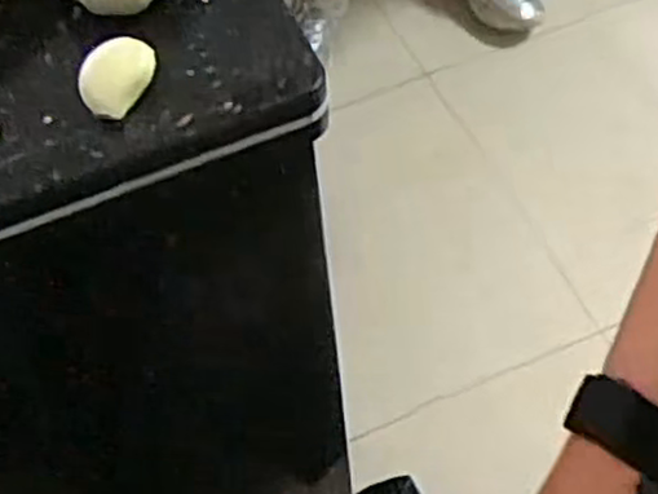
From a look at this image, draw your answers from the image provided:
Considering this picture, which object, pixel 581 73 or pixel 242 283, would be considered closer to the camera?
pixel 242 283

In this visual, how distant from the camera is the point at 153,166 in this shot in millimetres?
373

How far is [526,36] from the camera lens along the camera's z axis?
154.3 cm

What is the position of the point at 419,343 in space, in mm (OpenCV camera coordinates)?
(121, 129, 1242)

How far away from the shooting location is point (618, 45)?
5.251 ft

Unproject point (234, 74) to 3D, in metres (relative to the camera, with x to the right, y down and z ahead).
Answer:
(-0.040, -0.073, 0.391)

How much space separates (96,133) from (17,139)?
33 millimetres

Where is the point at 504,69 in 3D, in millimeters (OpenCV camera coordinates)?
(290, -293, 1531)

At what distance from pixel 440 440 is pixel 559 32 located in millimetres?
744

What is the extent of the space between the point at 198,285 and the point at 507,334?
1.774 feet

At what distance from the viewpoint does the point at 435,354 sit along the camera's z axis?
48.84 inches

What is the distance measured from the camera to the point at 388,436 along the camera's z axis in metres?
1.181

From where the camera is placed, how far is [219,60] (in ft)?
1.301

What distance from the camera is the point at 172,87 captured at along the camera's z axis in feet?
1.274

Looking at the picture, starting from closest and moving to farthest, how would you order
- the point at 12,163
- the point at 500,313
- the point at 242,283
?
the point at 12,163
the point at 242,283
the point at 500,313

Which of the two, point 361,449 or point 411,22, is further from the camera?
point 411,22

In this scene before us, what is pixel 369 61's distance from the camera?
1.516 meters

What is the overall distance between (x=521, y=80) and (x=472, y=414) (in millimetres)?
592

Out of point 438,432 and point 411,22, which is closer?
point 438,432

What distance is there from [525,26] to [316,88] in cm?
123.5

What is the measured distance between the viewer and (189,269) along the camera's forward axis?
87.9 cm

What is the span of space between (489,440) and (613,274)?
326mm

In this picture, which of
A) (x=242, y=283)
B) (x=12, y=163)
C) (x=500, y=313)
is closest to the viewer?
(x=12, y=163)
